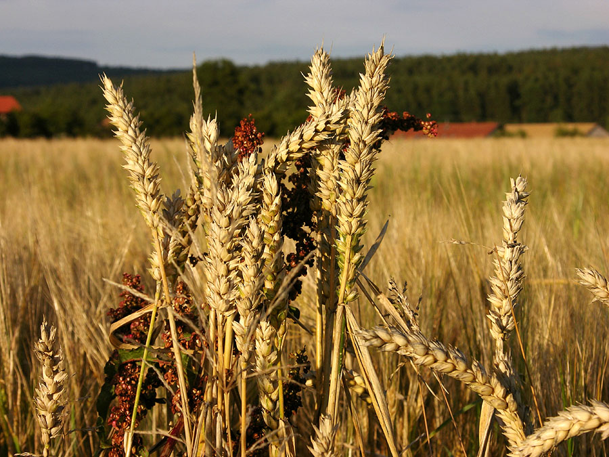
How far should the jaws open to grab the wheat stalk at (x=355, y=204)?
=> 1.2 centimetres
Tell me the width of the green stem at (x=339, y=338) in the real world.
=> 0.4 centimetres
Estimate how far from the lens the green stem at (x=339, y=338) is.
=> 37.6 centimetres
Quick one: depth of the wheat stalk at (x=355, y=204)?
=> 36.4 centimetres
